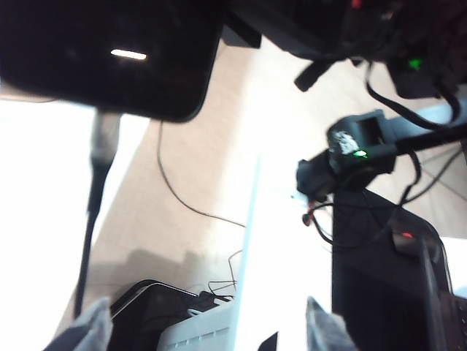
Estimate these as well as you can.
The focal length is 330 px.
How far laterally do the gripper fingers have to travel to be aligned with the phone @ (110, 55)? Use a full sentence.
The sideways correction needed to align the end effector with the phone @ (110, 55) is 1.4 in left.
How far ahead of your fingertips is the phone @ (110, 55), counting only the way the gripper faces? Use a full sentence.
The approach-axis offset between the TCP and the phone @ (110, 55) is 2.2 in.
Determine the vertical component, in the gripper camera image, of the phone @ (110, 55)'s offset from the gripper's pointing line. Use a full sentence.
To line the gripper up with the phone @ (110, 55) in its own frame, it must move 2.4 in up.
